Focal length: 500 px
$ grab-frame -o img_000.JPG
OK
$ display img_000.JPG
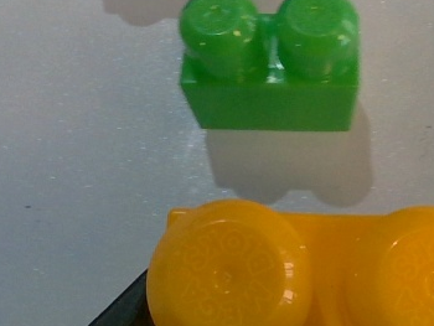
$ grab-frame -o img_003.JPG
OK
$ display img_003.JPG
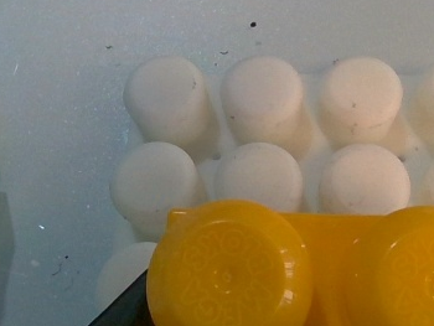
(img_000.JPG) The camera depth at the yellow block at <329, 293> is 8.1 cm.
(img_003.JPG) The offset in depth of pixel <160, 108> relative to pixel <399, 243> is 8.7 cm.
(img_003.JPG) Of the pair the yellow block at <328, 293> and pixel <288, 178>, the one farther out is pixel <288, 178>.
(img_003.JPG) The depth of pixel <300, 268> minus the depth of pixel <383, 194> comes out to -6.4 cm.
